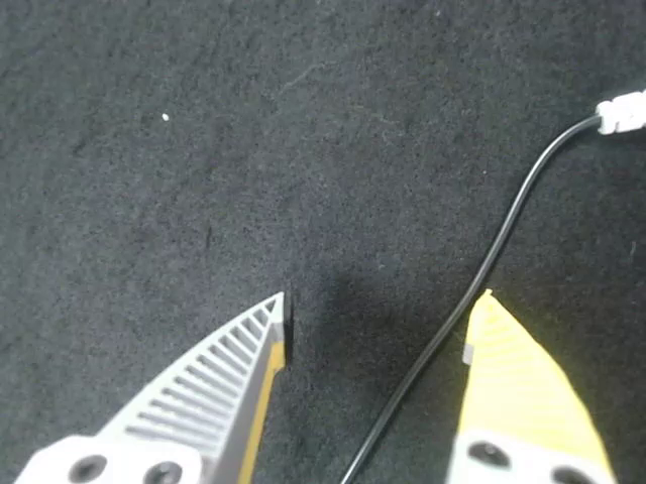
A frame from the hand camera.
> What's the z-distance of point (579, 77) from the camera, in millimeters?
133 millimeters
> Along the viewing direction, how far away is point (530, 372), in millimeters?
100 millimeters
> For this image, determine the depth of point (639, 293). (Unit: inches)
5.2 inches
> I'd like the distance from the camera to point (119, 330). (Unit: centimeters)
15.0 centimeters
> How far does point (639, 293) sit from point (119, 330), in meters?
0.158 meters
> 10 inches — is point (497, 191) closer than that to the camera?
Yes
